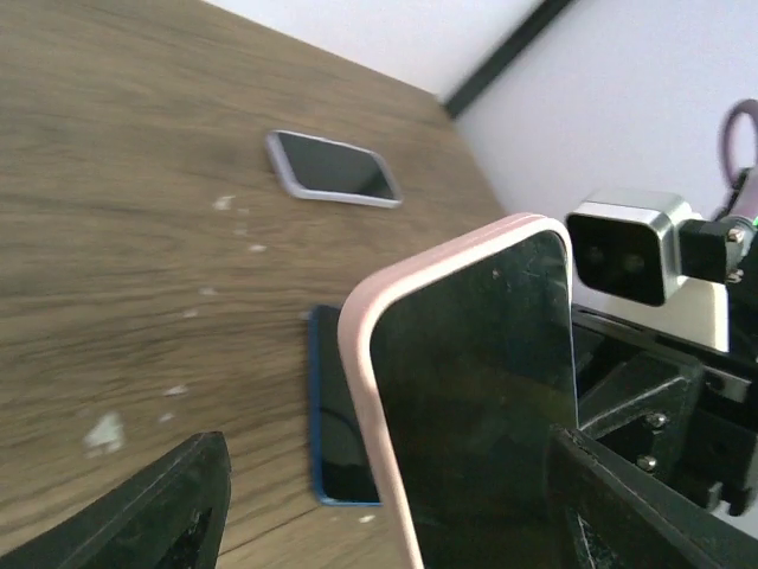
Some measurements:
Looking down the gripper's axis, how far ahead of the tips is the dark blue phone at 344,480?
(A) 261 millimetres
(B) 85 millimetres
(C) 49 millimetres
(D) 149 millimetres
D
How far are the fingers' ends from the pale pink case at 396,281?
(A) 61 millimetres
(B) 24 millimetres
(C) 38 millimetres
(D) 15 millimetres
C
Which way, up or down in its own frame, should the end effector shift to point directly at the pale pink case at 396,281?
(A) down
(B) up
B
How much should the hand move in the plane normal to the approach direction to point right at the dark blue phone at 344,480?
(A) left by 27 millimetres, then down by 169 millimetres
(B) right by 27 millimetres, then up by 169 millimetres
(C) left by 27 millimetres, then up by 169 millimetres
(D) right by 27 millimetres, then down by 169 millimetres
A
